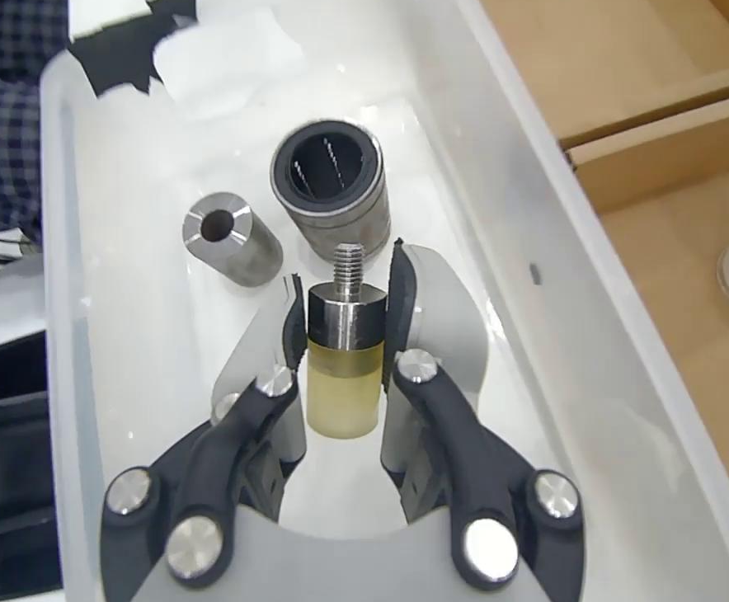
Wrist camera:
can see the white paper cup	NO.
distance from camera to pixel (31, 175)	39.7 cm.
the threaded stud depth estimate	11.3 cm.
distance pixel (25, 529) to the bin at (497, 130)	69.3 cm.
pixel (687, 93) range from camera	15.9 cm.
